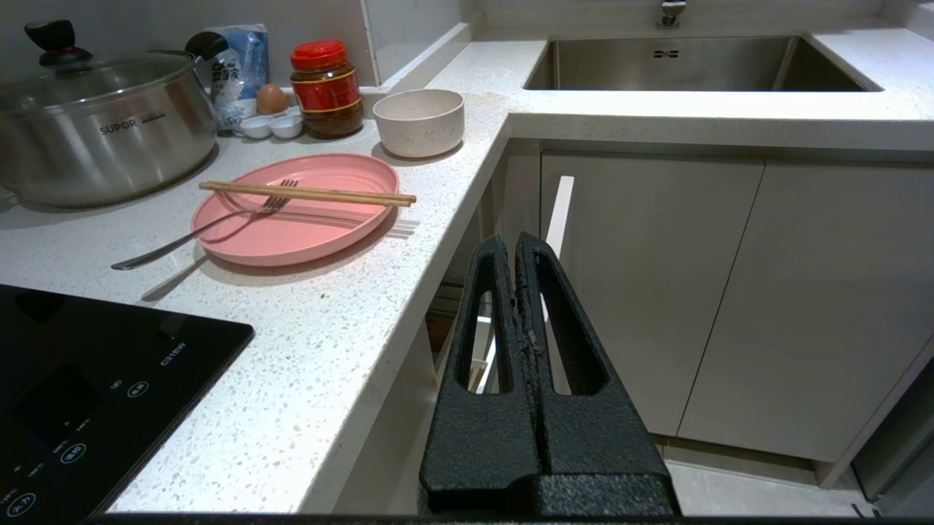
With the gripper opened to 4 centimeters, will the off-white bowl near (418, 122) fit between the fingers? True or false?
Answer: false
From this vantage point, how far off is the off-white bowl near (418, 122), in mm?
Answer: ~557 millimeters
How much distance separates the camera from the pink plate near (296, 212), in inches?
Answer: ~19.4 inches
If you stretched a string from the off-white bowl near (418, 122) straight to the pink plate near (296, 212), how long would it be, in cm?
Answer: ~17.7 centimeters
